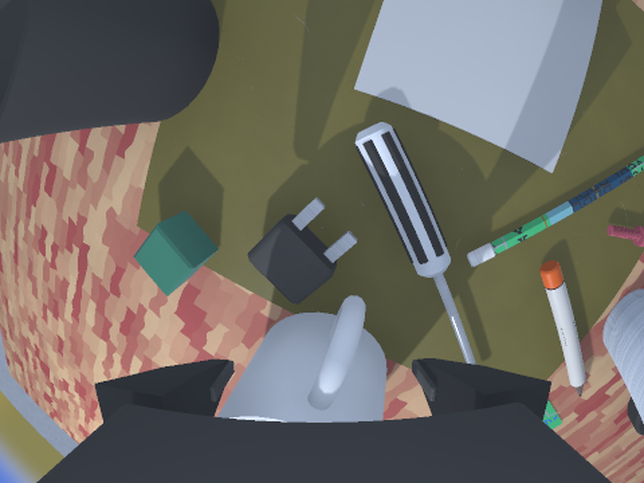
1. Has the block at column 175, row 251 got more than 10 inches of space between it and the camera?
No.
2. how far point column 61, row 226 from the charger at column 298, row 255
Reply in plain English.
Roughly 8.3 inches.
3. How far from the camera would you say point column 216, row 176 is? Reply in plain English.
The camera is 6.8 inches from point column 216, row 176.
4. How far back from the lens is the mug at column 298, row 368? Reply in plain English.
Around 5.7 inches.
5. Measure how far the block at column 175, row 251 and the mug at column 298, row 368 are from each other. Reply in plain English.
3.3 inches or so.
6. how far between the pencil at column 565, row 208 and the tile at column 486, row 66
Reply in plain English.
Around 3.1 inches.
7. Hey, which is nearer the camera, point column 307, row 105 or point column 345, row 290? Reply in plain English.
That would be point column 307, row 105.
